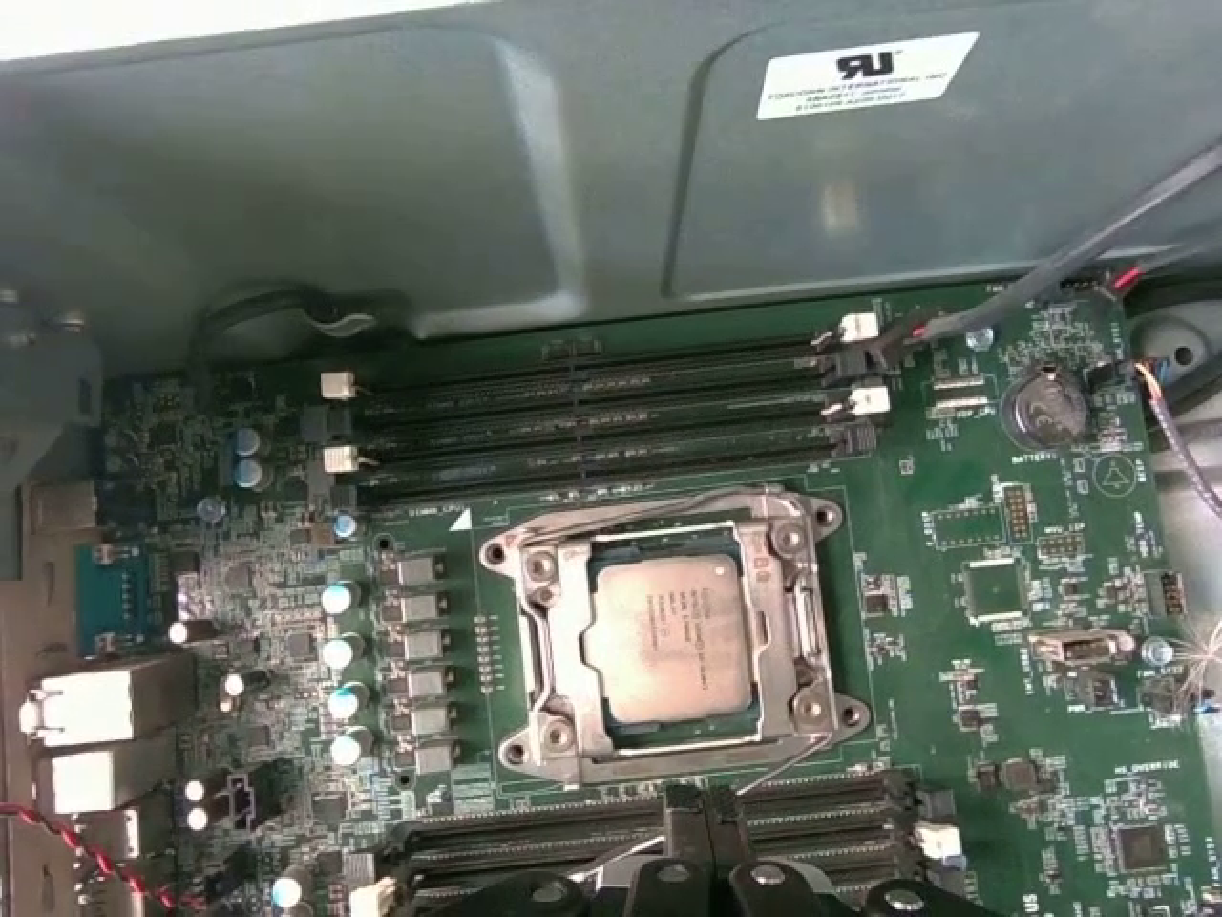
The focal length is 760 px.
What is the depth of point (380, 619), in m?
0.215
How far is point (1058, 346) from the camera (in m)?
0.220
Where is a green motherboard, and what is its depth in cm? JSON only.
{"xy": [999, 597], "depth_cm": 21.3}
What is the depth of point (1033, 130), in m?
0.137
